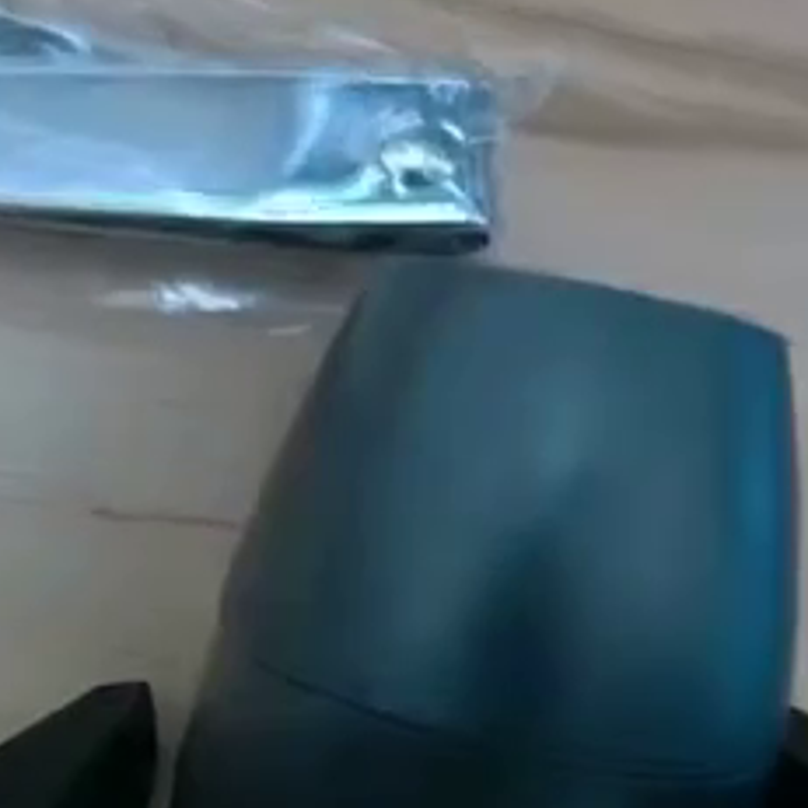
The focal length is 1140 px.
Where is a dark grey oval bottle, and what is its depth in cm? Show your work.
Location: (480, 750)
Opposite edges: (202, 693), (760, 786)
Apparent size = √((760 − 202)² + (786 − 693)²) = 566 px
Real size ≈ 4.1 cm
Distance = focal length × real size ÷ apparent size = 1140 × 4.1 ÷ 566 = 8.3 cm
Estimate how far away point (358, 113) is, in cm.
10.6
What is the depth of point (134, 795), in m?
0.099
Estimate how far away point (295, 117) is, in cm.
10.6
